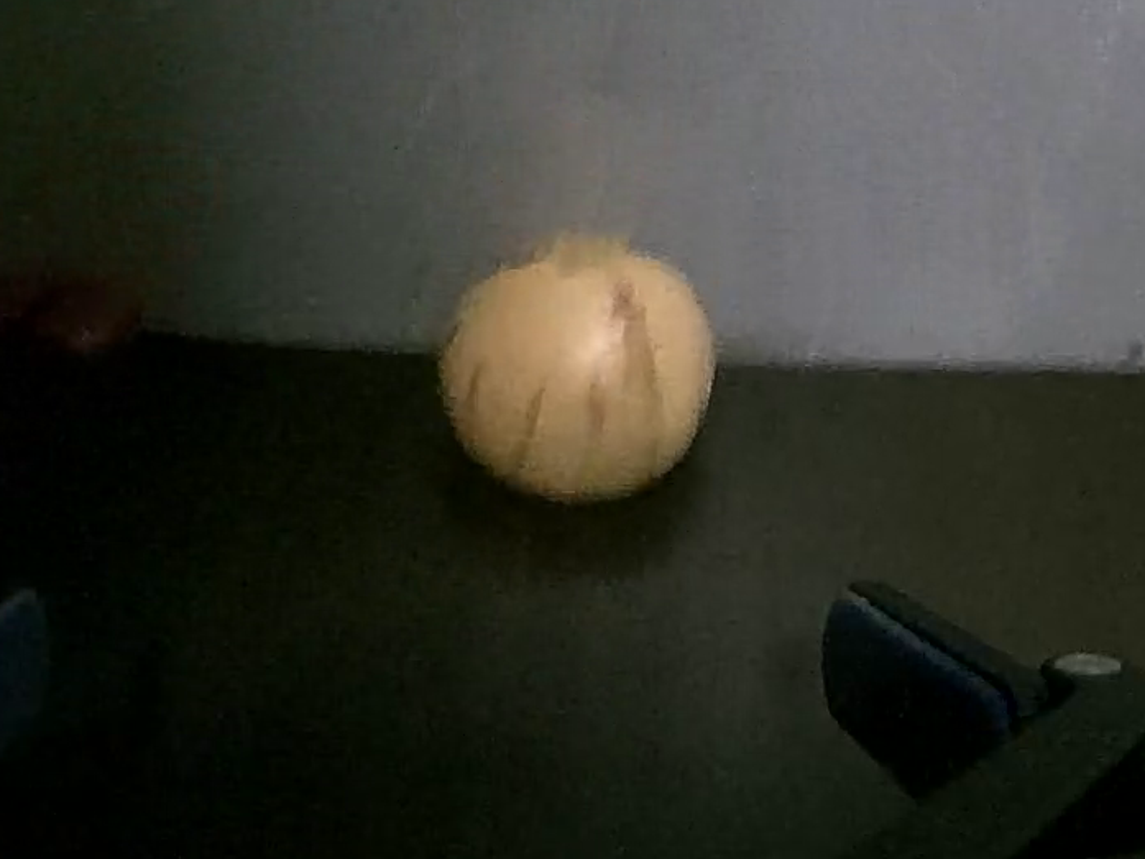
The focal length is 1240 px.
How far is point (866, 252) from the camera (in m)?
0.23
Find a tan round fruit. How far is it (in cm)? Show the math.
Location: (583, 353)
Endpoints: (530, 491), (626, 246)
Apparent span = √((626 − 530)² + (491 − 246)²) = 263 px
Real span ≈ 4.4 cm
Distance = focal length × real span / apparent span = 1240 × 4.4 / 263 = 20.7 cm
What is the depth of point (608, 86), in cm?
21.8
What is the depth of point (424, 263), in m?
0.25
